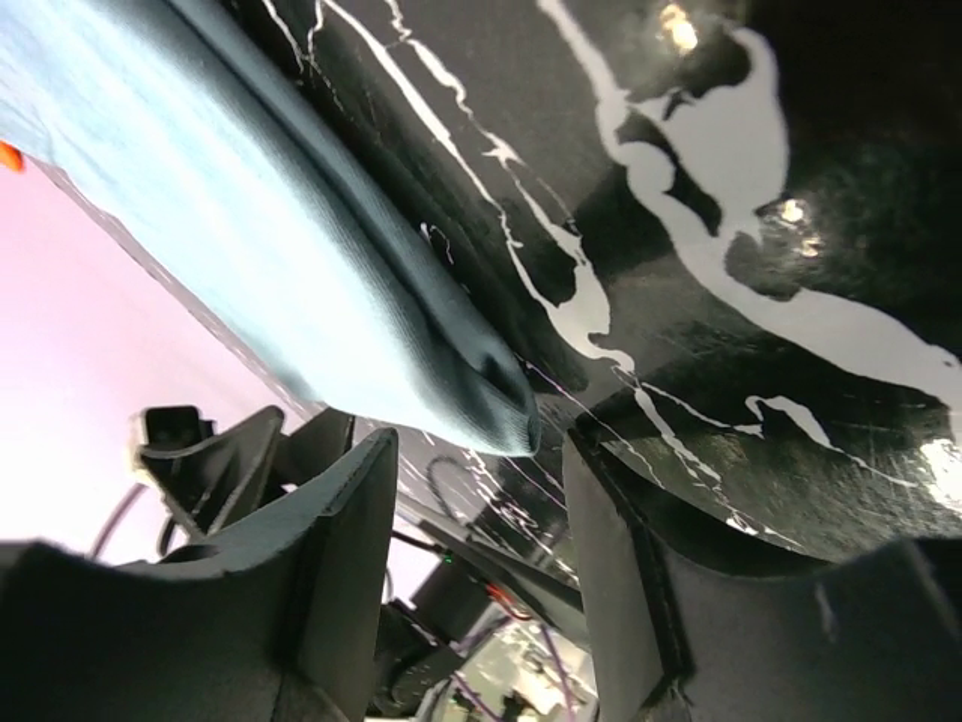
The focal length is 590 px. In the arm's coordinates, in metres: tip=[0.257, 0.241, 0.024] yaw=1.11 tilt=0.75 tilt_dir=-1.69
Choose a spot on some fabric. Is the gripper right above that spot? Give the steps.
Fabric: pixel (166, 116)
Going straight down, the gripper lands at: (480, 444)
Offset right in the picture ≈ -0.094 m
Offset up in the picture ≈ 0.049 m
Picture right, in the arm's axes = (cos(yaw), sin(yaw)) = (cos(1.11), sin(1.11)) = (0.445, 0.896)
Picture up, in the arm's axes = (-sin(yaw), cos(yaw)) = (-0.896, 0.445)
Move = offset right × picture right + offset up × picture up = -0.094 × (0.445, 0.896) + 0.049 × (-0.896, 0.445) = (-0.086, -0.062) m
New position = tip + move = (0.257, 0.241) + (-0.086, -0.062) = (0.171, 0.179) m
Distance to move = √((-0.086)² + (-0.062)²) = 0.106 m
Lined up (within 0.02 m)? 0.106 ≥ 0.02, so no
